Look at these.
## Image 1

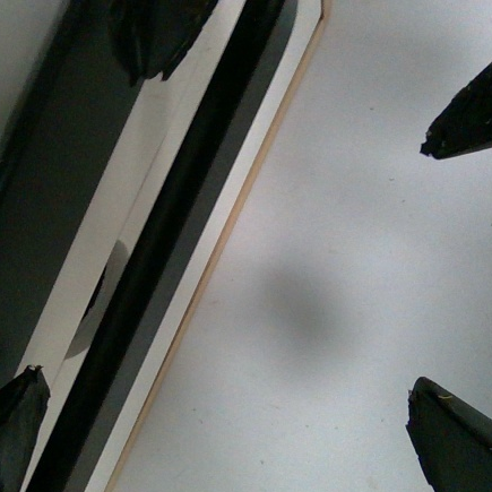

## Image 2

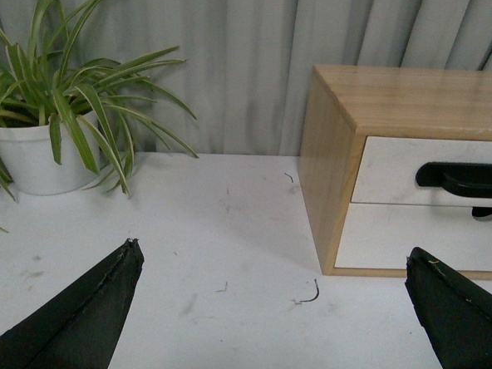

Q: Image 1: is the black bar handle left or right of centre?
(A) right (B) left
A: B
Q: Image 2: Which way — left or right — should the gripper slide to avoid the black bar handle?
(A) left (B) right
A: A
